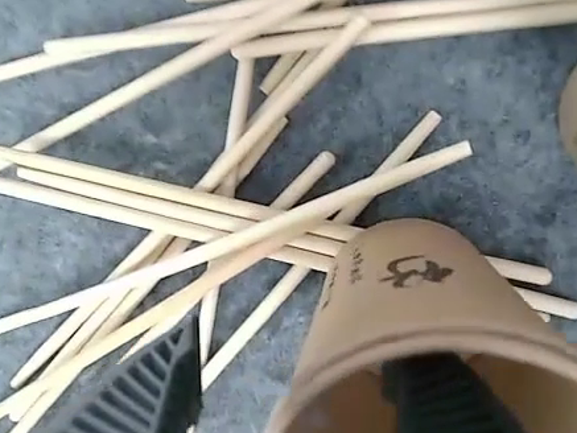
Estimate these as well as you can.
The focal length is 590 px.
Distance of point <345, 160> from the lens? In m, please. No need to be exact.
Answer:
~0.21 m
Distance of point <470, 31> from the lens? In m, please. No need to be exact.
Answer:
~0.19 m
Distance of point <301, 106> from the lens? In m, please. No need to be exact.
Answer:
~0.21 m
